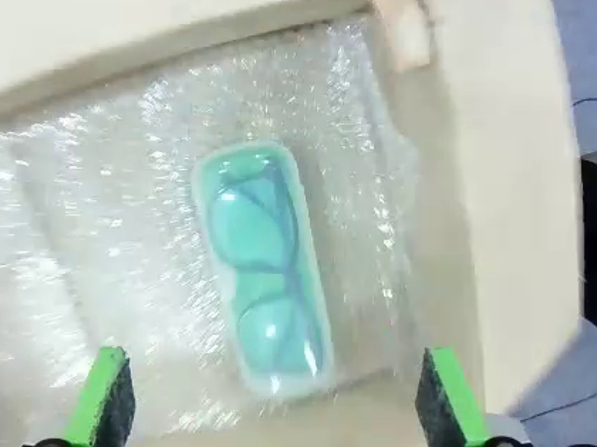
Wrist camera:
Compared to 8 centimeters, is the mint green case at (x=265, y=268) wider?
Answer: No
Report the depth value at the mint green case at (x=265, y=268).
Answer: 29.0 centimeters
